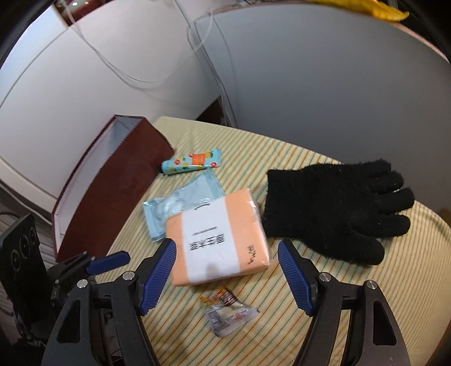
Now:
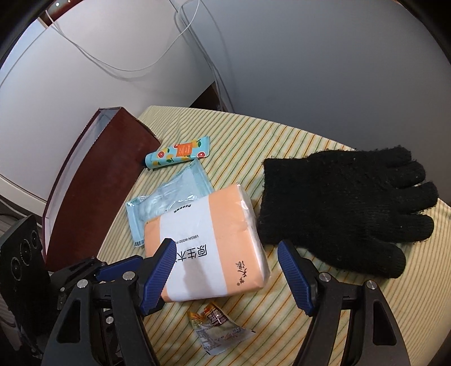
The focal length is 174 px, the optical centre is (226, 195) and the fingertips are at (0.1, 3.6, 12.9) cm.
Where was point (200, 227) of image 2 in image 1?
[218, 220]
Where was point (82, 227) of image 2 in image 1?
[98, 223]
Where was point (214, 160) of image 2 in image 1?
[225, 169]
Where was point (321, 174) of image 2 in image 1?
[313, 182]
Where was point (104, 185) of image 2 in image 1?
[120, 186]
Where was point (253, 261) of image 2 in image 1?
[260, 246]
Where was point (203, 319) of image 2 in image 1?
[215, 302]
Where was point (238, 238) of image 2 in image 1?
[249, 228]
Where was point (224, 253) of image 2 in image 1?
[238, 240]
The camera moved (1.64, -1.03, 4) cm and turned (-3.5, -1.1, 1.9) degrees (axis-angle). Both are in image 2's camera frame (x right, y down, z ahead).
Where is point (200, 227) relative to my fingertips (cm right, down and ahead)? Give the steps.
Same point in image 1: (218, 220)
Lens distortion: small
Corrected for the turn = (218, 220) rotated by (3.5, 1.1, -1.9) degrees = (222, 209)
Parallax in x = 222 - 200 = 22 px
Pixels from centre = 222 - 226 = -4 px
Depth = (focal length × move right - pixels from centre × move ahead) / parallax = (174 × 1.64 - (-4) × 4) / 22 = (285.36 - (-16)) / 22 = 301.36 / 22 = 13.7 cm
Right of the camera = (x - centre x) × depth / focal length = (200 - 226) × 13.7 / 174 = -2.0 cm
Down from the camera = (y - centre y) × depth / focal length = (227 - 195) × 13.7 / 174 = 2.5 cm
From the fingertips = (right, down, depth) - fingertips = (-2.0, 2.5, 13.7) - (0.1, 3.6, 12.9) = (-2.1, -1.1, 0.8) cm
Between the fingers? maybe
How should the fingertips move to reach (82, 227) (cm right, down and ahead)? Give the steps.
Same point in image 1: (98, 223)
Lens distortion: too large to triangulate
Depth ≈ 20.4 cm
Right of the camera ≈ -23.1 cm
Down from the camera ≈ 5.2 cm
From the fingertips = (right, down, depth) - fingertips = (-23.1, 5.2, 20.4) - (0.1, 3.6, 12.9) = (-23.2, 1.6, 7.5) cm
Between the fingers? no
